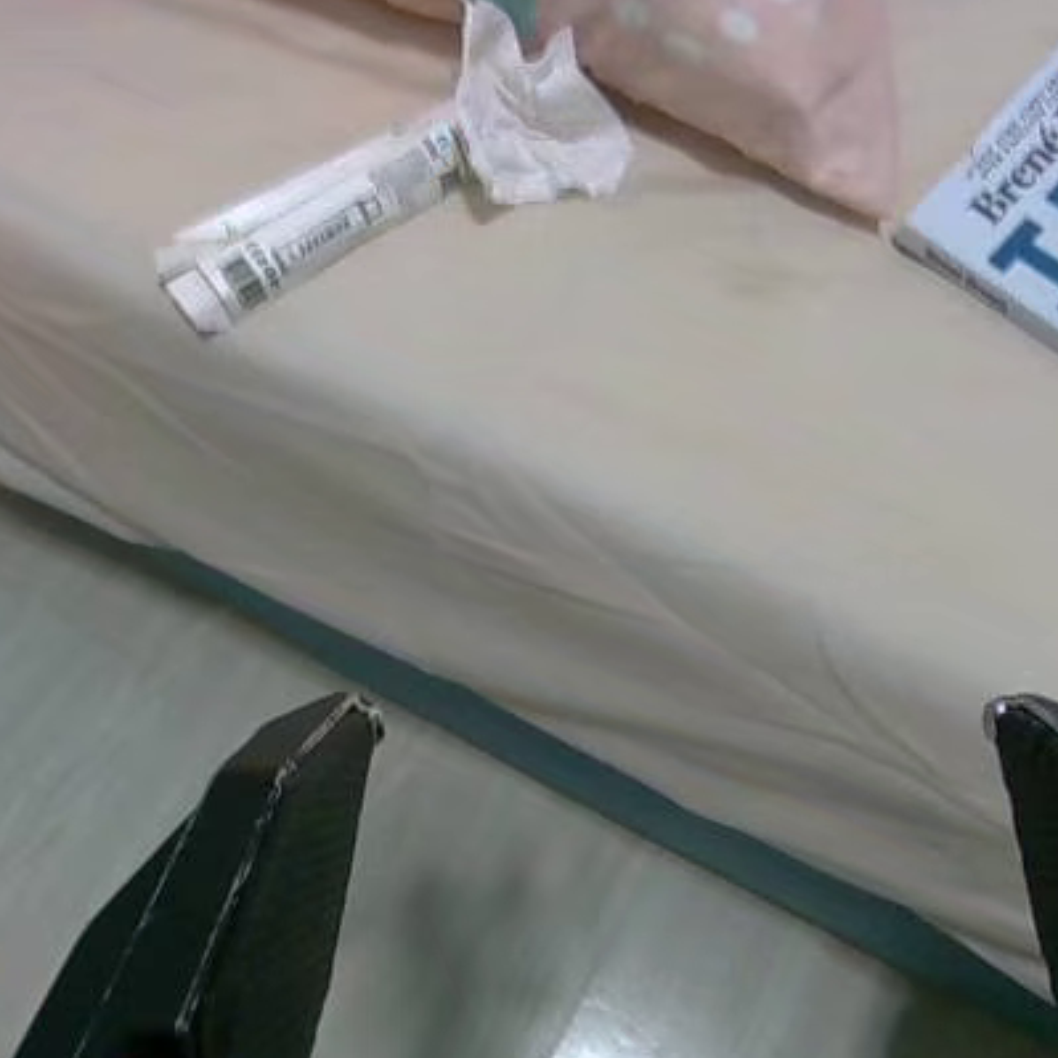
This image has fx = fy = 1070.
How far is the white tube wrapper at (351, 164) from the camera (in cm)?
41.1
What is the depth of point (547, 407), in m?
0.38
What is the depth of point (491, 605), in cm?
42.5
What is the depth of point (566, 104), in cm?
42.2
